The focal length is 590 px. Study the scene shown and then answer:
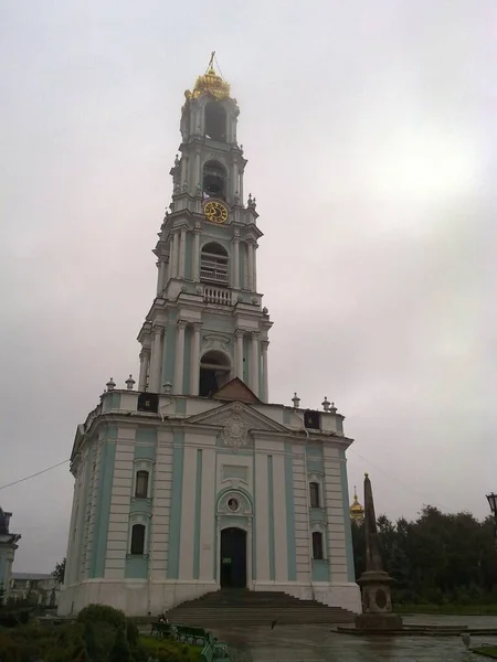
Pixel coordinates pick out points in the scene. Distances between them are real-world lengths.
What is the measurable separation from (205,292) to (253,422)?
10187mm

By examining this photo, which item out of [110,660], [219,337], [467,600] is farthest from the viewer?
[467,600]

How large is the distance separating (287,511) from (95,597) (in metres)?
10.1

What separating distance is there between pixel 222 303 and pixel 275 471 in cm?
1176

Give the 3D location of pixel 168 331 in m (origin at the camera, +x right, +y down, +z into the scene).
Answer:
(-4.92, 0.03, 36.31)

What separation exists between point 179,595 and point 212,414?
28.3ft

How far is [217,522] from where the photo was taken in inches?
1133

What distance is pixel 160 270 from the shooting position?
138 feet

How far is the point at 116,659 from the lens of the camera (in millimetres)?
8383

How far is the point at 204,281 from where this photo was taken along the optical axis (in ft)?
127

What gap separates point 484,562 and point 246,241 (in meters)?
35.4

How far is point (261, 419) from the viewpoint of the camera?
3134 centimetres

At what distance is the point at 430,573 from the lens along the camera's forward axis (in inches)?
2009

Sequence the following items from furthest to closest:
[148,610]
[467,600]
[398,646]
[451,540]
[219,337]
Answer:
[451,540], [467,600], [219,337], [148,610], [398,646]

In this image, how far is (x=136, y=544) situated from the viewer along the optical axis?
89.7 feet

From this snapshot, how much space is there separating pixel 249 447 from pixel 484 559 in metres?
32.4

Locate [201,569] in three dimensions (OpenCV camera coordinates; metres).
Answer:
(-2.19, 11.13, 27.53)

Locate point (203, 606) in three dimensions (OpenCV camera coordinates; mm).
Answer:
(-1923, 11849, 25422)

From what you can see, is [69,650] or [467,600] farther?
[467,600]

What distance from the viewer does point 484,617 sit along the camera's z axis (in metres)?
30.8

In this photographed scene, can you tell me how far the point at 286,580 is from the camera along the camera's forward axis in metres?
28.7

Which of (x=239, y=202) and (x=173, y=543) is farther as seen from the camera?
(x=239, y=202)

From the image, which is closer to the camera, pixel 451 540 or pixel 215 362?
pixel 215 362
